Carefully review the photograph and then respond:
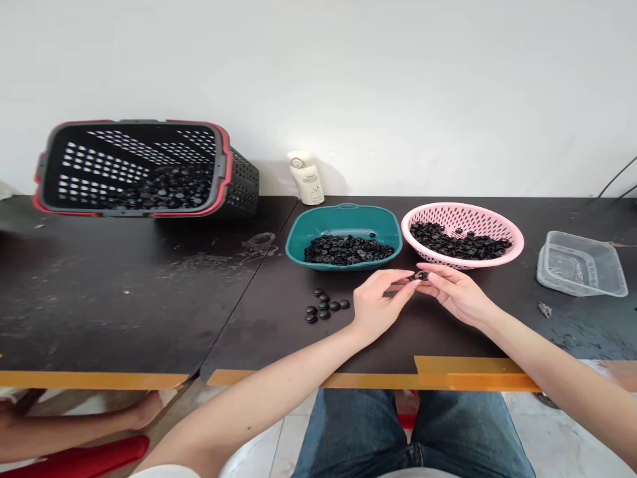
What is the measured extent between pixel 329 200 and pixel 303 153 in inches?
7.91

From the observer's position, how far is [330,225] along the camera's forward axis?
0.513 m

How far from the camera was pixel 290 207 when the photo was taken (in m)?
0.665

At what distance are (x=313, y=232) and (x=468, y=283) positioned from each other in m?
0.343

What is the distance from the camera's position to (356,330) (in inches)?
11.23

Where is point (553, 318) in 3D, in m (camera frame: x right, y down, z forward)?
(0.393, 0.183, 0.268)

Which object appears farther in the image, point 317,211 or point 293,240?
point 317,211

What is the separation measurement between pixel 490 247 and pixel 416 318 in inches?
9.45

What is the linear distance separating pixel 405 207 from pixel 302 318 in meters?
0.497

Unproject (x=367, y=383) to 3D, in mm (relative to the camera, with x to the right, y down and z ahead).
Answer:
(66, 257, 273)

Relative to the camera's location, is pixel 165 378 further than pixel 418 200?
No

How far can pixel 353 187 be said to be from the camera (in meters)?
0.682

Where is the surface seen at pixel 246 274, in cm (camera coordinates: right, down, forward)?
(-13.9, 9.7, 48.0)

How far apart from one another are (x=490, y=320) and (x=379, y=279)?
6.66 inches

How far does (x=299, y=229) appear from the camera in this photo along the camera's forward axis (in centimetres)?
46.1

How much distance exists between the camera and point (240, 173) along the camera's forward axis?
0.548m

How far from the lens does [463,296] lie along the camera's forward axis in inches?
9.72

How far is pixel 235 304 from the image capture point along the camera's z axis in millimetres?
426

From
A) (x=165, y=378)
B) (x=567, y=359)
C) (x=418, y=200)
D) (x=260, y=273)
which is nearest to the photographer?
(x=567, y=359)

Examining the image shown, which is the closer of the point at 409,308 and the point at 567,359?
the point at 567,359

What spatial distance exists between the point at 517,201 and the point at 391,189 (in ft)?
1.434

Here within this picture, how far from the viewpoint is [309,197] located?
628 millimetres

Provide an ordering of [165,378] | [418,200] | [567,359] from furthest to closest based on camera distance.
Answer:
[418,200]
[165,378]
[567,359]
